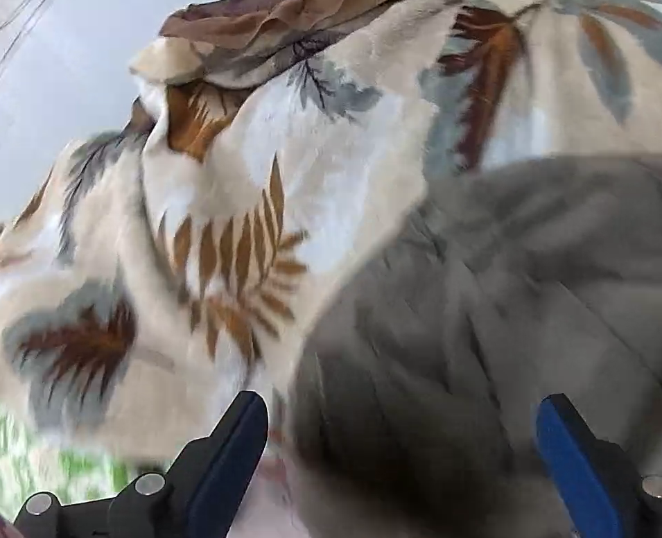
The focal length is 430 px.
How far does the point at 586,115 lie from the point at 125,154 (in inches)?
14.05

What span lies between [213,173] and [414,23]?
0.550 feet

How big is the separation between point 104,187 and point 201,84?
121 millimetres

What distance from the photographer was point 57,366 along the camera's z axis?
0.253 metres

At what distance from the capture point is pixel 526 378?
0.195m

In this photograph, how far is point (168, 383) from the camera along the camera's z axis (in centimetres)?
25.9

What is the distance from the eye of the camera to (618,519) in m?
0.051

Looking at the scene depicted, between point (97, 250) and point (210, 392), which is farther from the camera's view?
point (97, 250)

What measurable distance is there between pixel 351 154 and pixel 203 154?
0.114m

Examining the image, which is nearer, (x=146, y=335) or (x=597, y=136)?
(x=597, y=136)

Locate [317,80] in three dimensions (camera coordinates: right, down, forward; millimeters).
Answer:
(-12, -123, 260)

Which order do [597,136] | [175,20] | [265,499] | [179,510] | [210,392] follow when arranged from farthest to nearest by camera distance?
[265,499]
[175,20]
[210,392]
[597,136]
[179,510]

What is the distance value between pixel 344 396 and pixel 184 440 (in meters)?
0.154

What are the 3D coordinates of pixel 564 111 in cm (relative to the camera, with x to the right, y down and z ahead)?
(13.4, -9.5, 21.2)

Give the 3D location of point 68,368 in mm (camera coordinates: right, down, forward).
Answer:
(-187, 66, 253)

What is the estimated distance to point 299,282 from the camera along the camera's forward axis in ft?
0.903

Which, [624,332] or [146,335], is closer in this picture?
[624,332]

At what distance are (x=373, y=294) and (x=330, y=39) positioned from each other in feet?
0.639

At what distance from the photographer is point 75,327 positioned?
274 millimetres

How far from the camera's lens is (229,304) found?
0.268 m

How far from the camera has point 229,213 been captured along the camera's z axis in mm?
285

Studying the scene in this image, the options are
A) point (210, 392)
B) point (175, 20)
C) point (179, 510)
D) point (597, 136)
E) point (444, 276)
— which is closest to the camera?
point (179, 510)

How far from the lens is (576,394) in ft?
0.627
